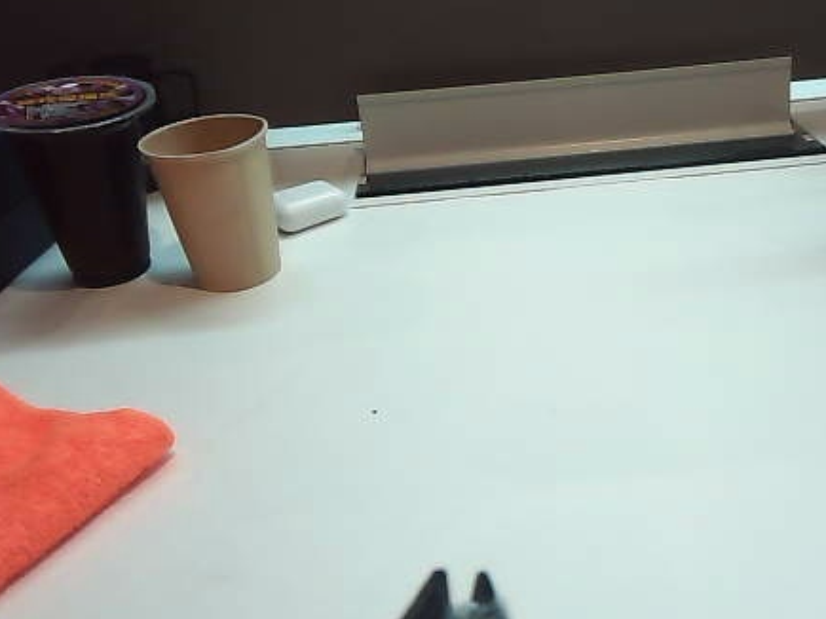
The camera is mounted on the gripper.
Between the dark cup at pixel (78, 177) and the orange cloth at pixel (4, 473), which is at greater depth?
The dark cup
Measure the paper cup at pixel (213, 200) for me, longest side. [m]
0.110 metres
